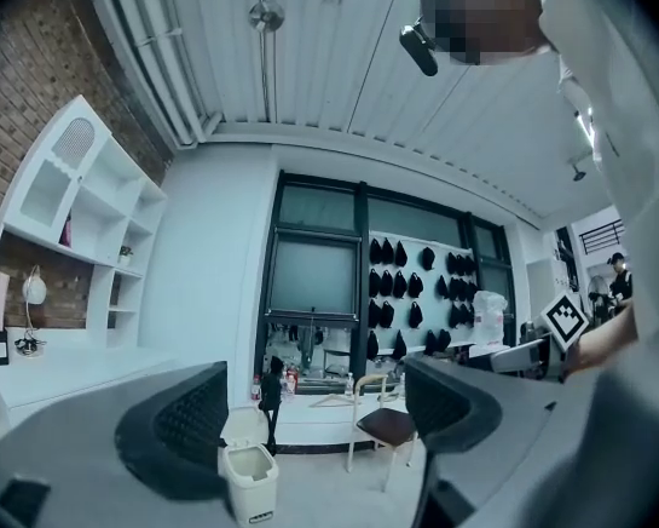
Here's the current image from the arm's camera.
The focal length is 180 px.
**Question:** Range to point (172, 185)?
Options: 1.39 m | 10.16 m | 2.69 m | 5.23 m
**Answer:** 1.39 m

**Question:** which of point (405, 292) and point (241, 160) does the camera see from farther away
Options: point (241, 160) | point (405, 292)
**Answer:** point (405, 292)

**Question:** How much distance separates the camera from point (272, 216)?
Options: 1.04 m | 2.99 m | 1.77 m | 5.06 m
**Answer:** 1.77 m

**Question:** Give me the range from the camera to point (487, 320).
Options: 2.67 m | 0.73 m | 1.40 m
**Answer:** 1.40 m

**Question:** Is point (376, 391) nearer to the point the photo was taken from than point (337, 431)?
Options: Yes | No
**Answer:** No

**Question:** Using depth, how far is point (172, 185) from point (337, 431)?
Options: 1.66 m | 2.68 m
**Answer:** 2.68 m

